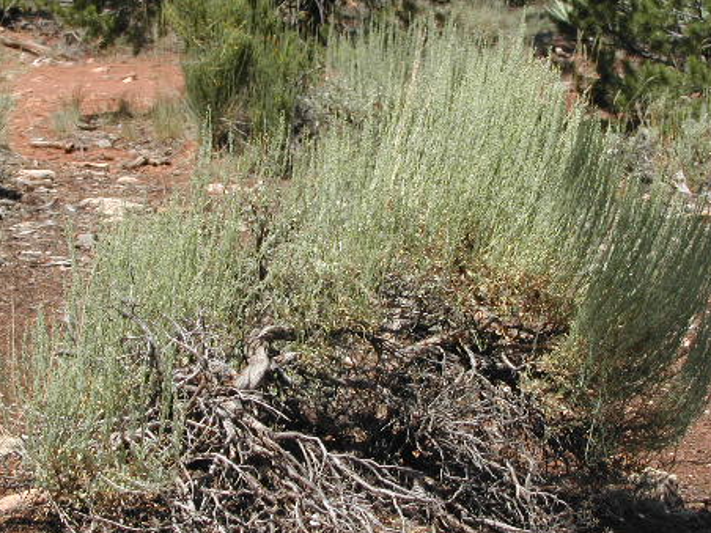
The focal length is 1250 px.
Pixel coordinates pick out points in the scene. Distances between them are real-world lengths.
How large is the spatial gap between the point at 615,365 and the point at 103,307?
151 centimetres

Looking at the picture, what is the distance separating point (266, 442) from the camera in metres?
3.44

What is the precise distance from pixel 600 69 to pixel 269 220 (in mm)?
7018

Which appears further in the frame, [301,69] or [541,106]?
[301,69]

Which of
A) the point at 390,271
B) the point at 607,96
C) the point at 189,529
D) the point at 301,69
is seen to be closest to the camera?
the point at 189,529

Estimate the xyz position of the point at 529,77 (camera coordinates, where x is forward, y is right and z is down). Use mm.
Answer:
(4731, 653, -710)

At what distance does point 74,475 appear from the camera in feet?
10.7

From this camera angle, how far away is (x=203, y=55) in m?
8.74

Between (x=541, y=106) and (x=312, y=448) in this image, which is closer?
(x=312, y=448)

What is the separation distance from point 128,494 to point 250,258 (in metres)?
0.85

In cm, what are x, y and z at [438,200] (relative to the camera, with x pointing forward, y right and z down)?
(391, 26, -21)

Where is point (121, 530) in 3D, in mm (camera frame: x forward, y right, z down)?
(3320, -621, 702)

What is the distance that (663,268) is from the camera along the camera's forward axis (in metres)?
3.80

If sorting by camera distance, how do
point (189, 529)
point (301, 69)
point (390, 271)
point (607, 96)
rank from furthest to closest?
point (607, 96), point (301, 69), point (390, 271), point (189, 529)

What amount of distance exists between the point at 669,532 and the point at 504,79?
167 centimetres

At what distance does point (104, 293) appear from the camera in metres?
3.57

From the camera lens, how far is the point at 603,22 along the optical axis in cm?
1044

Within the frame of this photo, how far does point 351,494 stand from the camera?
3432mm

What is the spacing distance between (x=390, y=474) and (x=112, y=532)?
0.91 m

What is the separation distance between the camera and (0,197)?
7316 millimetres

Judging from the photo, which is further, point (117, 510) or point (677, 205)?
point (677, 205)

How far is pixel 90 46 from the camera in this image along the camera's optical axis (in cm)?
1245

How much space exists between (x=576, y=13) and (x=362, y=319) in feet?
25.2
